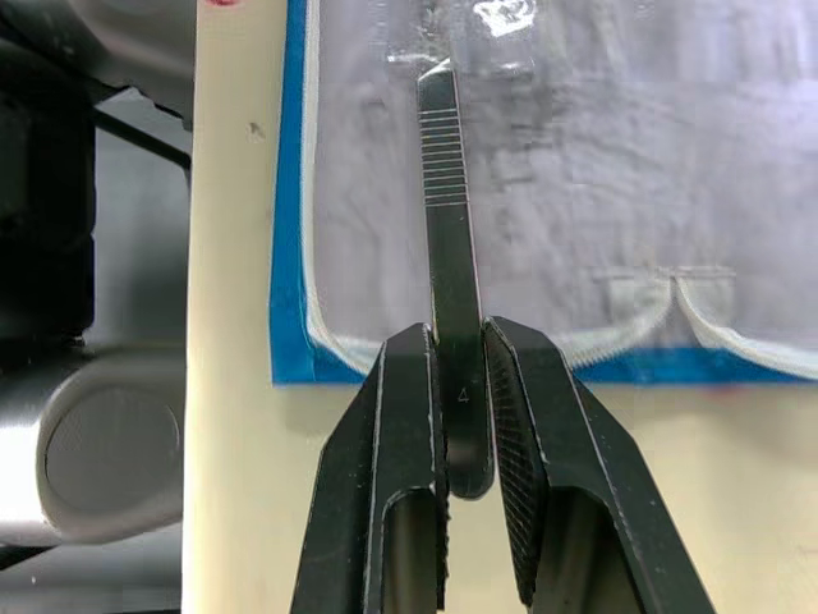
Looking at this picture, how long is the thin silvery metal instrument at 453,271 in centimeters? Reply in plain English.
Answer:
I'd guess 9 cm.
